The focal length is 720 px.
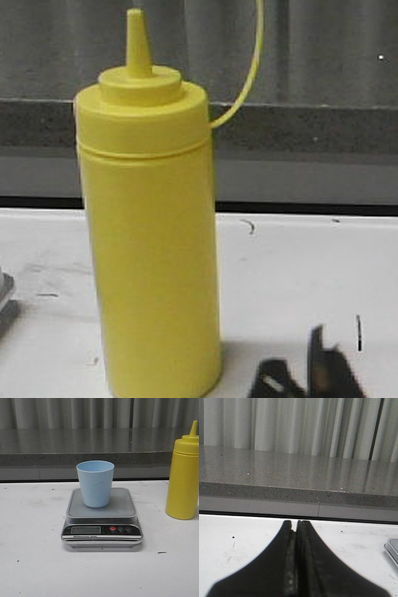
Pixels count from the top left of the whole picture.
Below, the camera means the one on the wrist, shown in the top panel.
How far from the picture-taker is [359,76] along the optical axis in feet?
2.054

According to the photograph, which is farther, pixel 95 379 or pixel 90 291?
pixel 90 291

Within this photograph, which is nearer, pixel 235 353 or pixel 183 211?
pixel 183 211

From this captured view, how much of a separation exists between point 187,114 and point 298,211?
29.7 cm

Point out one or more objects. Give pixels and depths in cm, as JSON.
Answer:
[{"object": "seasoning bottle", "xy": [149, 248], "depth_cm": 34.0}]

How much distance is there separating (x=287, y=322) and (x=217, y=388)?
77 mm

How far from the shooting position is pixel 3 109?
59.0 cm

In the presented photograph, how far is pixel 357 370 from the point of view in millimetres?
405

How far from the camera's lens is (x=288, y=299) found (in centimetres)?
47.9

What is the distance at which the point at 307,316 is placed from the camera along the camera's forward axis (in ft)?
1.502

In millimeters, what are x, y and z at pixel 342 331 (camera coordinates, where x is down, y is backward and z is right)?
(83, -440, 89)

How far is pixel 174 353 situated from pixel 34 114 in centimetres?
28.5

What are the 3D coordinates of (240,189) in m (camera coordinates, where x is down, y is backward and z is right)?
(-0.008, -0.604, 0.035)

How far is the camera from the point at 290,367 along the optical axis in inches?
4.13

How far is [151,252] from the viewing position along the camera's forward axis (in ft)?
1.118

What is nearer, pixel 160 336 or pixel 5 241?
pixel 160 336

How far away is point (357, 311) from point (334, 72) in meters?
0.258

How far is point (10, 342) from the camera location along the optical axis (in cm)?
45.2
